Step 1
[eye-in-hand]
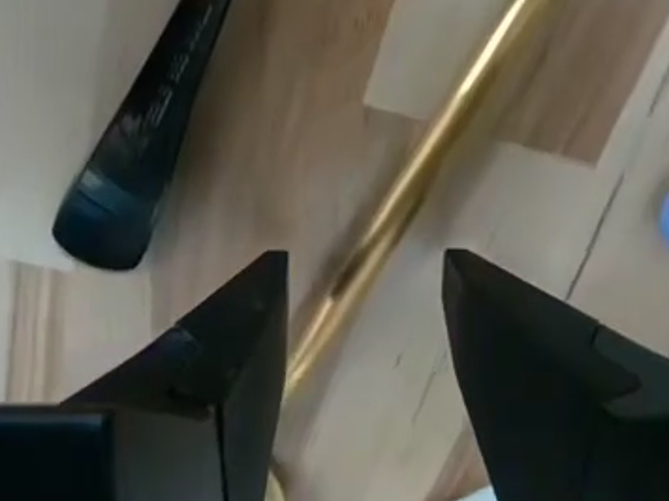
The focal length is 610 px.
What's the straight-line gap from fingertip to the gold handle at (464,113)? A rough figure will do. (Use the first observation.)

about 3cm

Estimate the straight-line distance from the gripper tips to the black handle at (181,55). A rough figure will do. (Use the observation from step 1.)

about 5cm

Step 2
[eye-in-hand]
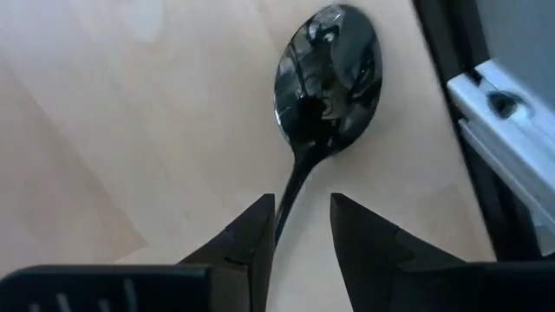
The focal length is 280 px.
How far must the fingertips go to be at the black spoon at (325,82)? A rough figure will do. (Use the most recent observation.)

about 5cm

